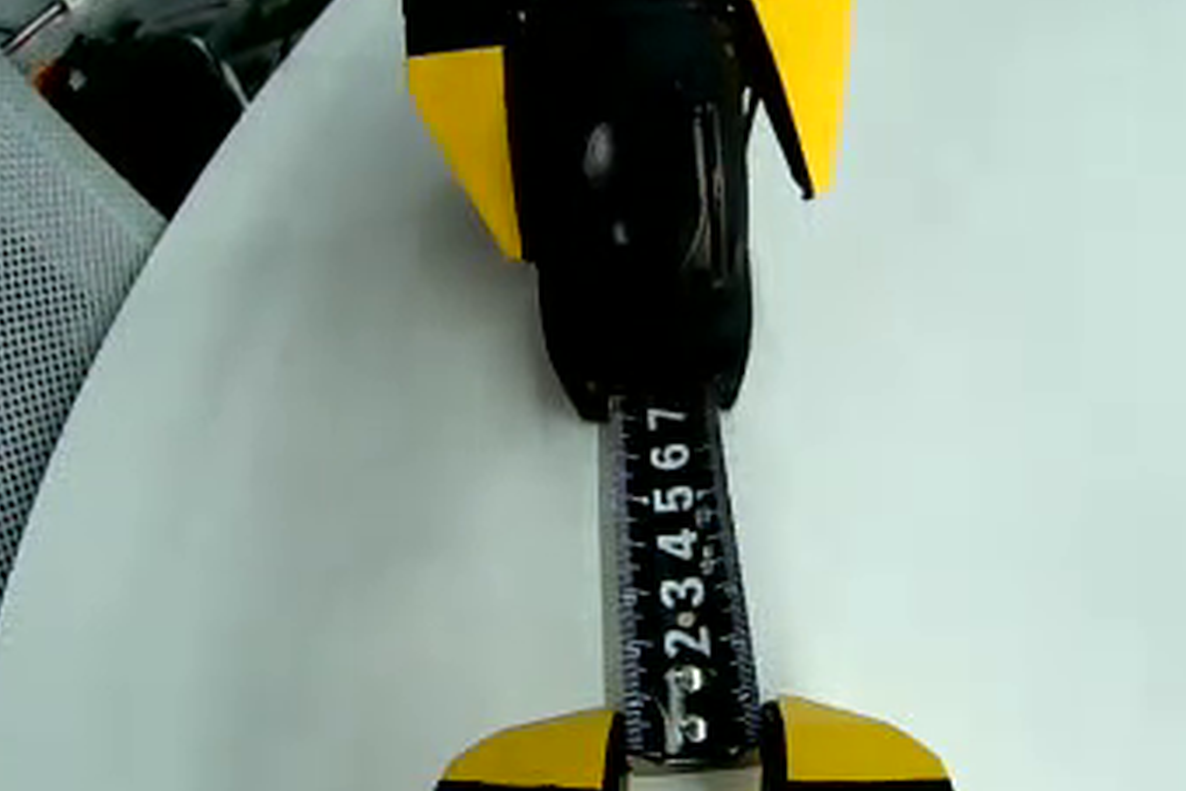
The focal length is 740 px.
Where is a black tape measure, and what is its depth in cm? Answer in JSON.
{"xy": [683, 684], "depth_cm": 11.1}
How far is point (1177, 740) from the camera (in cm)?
10.7
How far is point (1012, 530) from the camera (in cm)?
14.0
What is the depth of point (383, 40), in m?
0.322
